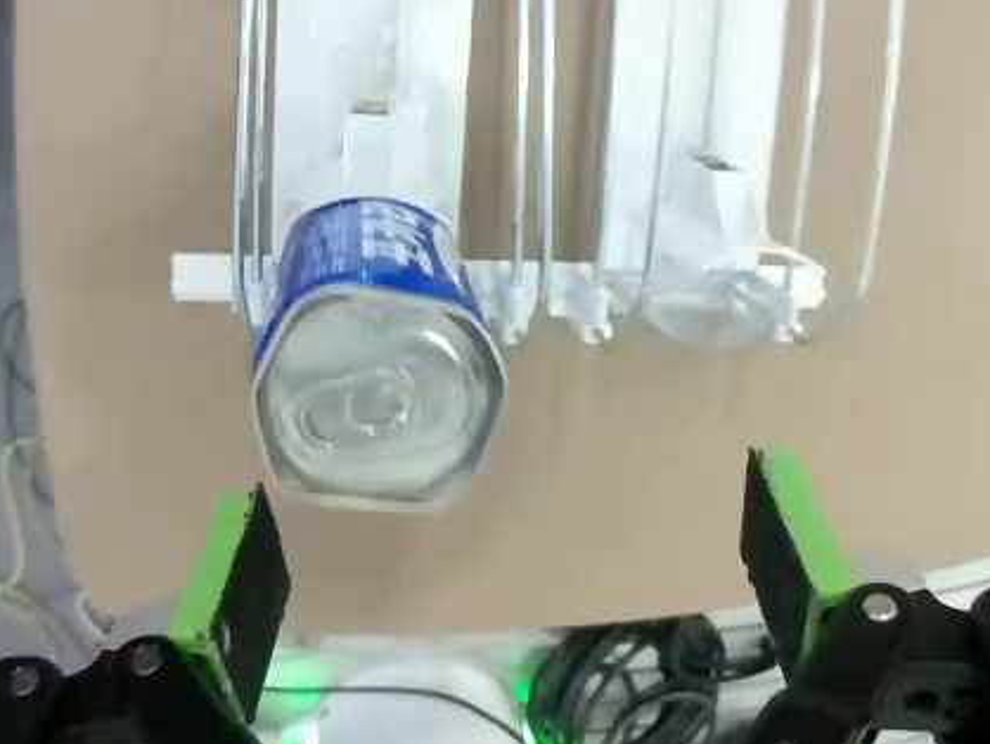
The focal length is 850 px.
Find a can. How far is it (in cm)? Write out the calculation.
Location: (380, 387)
Endpoints: (262, 334), (503, 374)
Size in the image = sqrt((503 - 262)^2 + (374 - 334)^2) = 244 px
Real size ≈ 4.8 cm
Distance from the camera = focal length * real size / size in the image = 850 * 4.8 / 244 = 16.7 cm
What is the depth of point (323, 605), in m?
0.341
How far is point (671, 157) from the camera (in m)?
0.303
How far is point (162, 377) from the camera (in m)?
0.304
